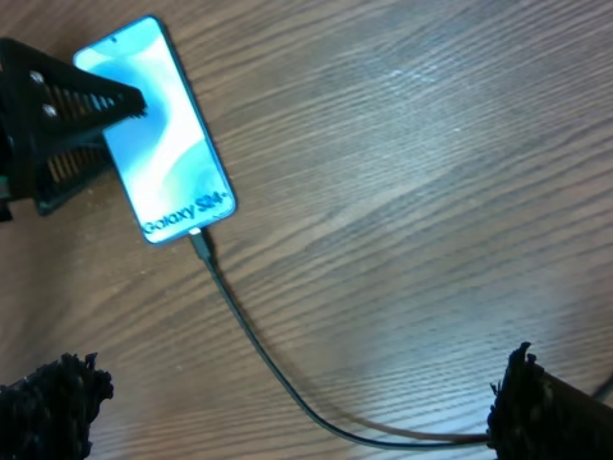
[request] Compute the depth of pixel (x=113, y=148) in camera coordinates.
A. 31.2 cm
B. 15.8 cm
[reply] A
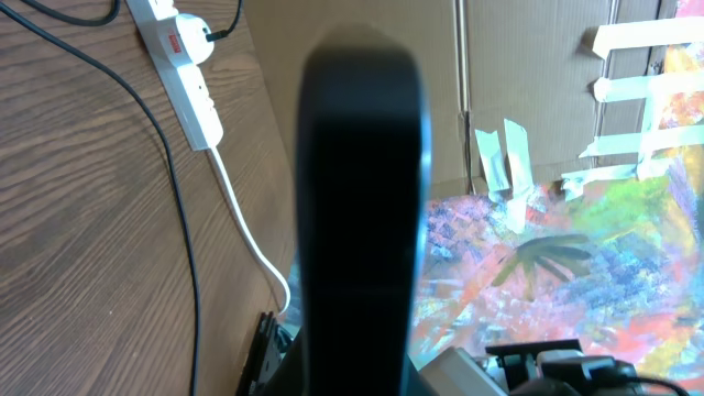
[request] Compute the depth of pixel (x=249, y=290) in camera coordinates.
A. 34.8 cm
B. 54.5 cm
[reply] B
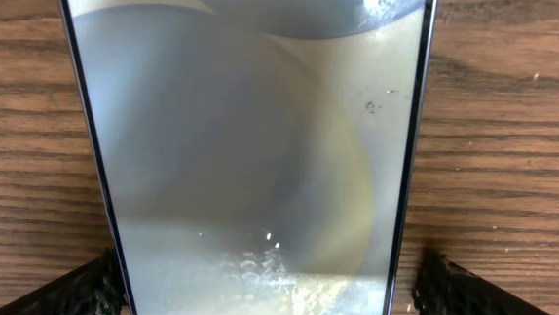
[request] Compute the depth of pixel (x=171, y=170) in camera coordinates.
A. 4.8 cm
B. 7.8 cm
C. 12.6 cm
[reply] B
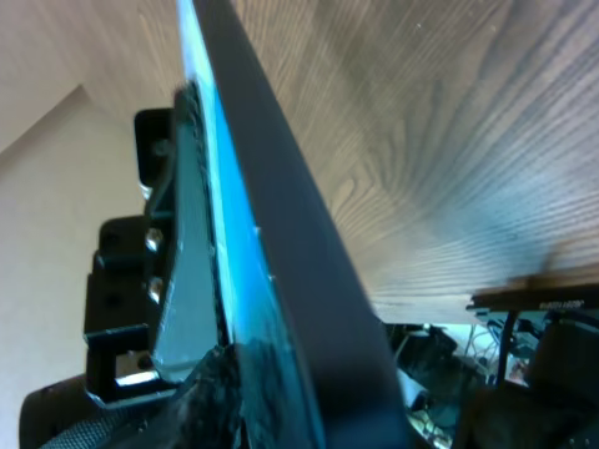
[request] Compute the depth of pixel (x=371, y=191) in camera coordinates.
A. 71.2 cm
B. 43.0 cm
C. 25.9 cm
[reply] B
